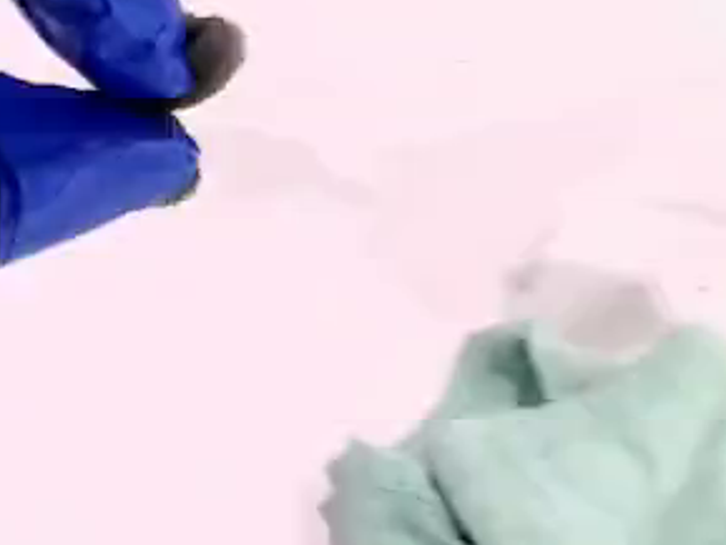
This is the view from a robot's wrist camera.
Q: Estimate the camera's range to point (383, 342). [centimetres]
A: 33 centimetres
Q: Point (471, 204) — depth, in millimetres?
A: 361 millimetres
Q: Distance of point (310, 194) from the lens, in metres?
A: 0.38 metres
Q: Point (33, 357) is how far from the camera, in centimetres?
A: 35 centimetres
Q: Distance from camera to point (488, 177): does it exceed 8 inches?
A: Yes
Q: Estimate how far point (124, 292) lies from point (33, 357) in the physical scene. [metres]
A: 0.04 metres
